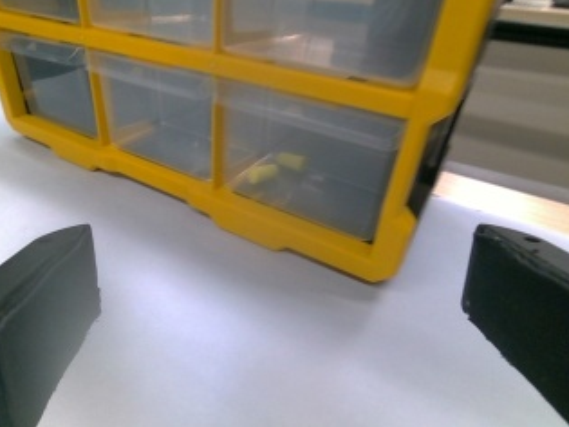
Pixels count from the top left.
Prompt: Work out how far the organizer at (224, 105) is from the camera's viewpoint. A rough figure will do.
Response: 238 mm

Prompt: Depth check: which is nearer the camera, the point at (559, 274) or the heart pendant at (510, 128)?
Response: no heart pendant in this image

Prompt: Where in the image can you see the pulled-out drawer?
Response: no pulled-out drawer in this image

